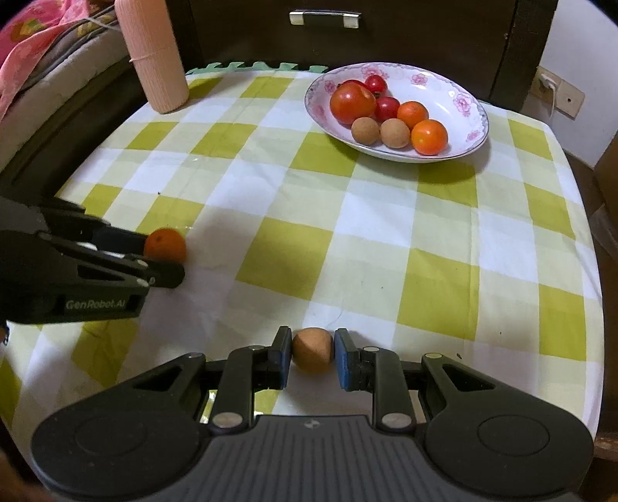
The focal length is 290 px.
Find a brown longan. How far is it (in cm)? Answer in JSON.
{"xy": [312, 349], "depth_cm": 13.6}
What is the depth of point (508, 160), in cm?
23.7
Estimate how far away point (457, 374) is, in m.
0.077
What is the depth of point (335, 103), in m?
0.237
